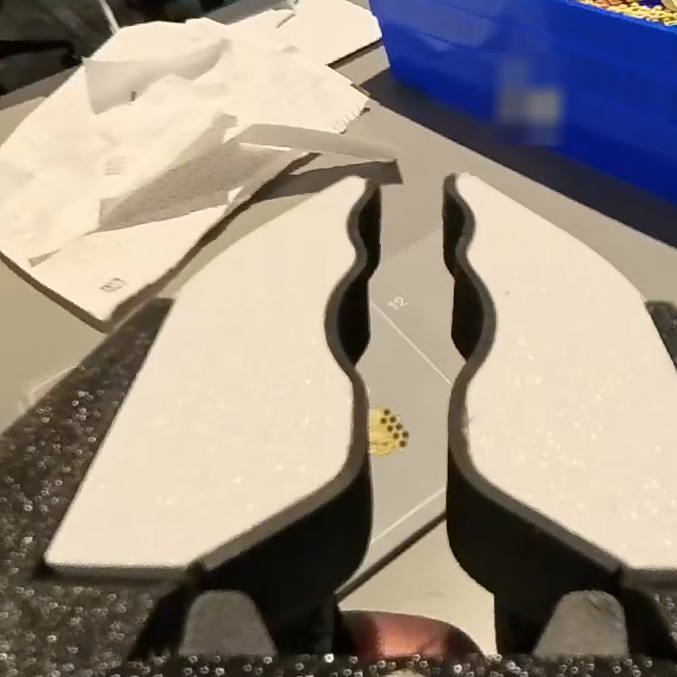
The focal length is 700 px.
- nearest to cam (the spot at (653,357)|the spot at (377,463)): the spot at (653,357)
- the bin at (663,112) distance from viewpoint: 30.6 cm
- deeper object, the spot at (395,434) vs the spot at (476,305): the spot at (395,434)
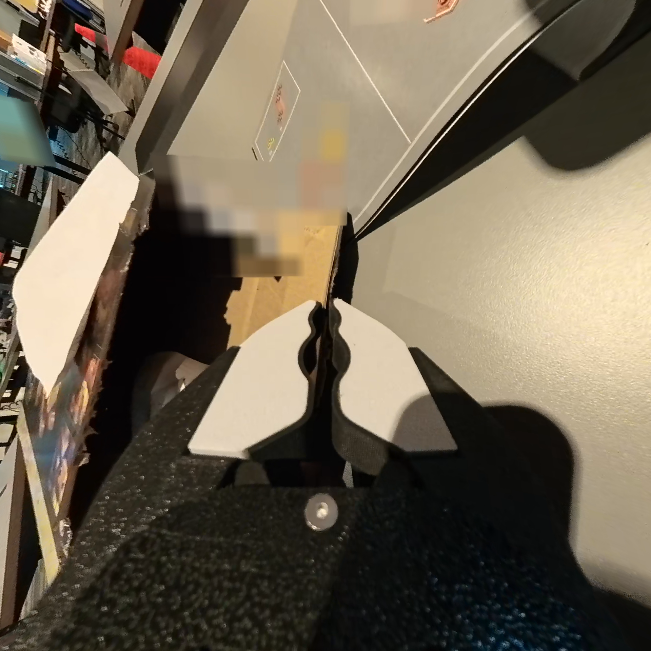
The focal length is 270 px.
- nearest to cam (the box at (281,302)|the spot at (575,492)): the spot at (575,492)
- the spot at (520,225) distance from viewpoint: 10.8 cm
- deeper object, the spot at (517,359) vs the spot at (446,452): the spot at (517,359)
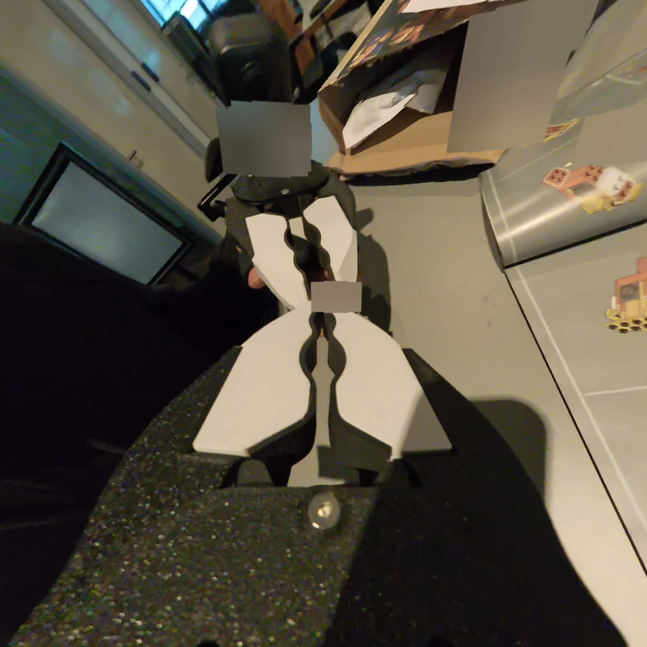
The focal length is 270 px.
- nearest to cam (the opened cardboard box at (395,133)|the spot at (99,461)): the spot at (99,461)
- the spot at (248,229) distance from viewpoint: 18.6 cm
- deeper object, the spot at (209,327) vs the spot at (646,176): the spot at (209,327)
